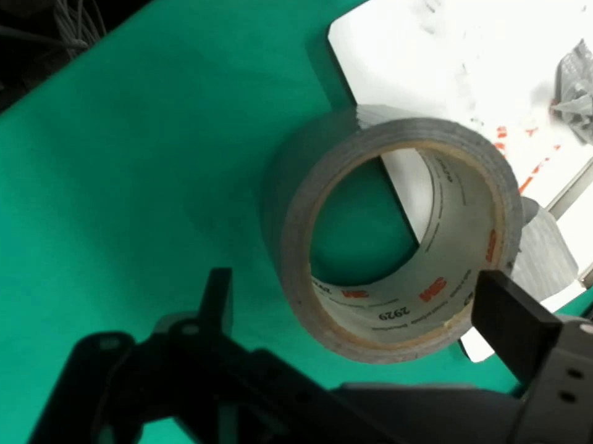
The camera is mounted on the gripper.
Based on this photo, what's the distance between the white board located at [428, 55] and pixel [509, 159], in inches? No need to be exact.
3
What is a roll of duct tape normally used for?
Sticking, sealing or repairing things
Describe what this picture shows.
A roll of grey tape sits between the black jaws of a gripper, on a green surface and partly over a white flat object.
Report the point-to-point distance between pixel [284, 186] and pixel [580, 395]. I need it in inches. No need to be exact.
4
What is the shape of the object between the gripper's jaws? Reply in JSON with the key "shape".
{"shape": "ring"}
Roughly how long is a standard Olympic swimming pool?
50 metres
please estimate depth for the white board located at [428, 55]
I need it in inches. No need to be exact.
8
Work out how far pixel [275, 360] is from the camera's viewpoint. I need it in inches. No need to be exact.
4
